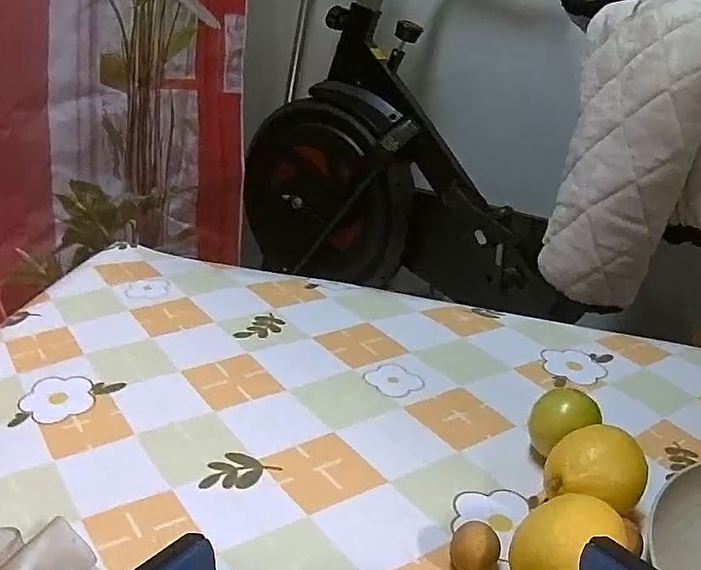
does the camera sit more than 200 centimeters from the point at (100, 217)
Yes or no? No.
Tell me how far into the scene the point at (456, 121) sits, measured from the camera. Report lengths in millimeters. The camera sees the point at (456, 121) at a depth of 1506 millimeters.
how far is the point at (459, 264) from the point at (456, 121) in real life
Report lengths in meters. The estimated distance from the point at (459, 264) to the point at (456, 121) is 0.430 meters.
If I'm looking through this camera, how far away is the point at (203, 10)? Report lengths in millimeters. The camera sees the point at (203, 10) at a depth of 1019 millimeters.
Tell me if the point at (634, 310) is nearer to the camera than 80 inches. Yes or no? Yes.
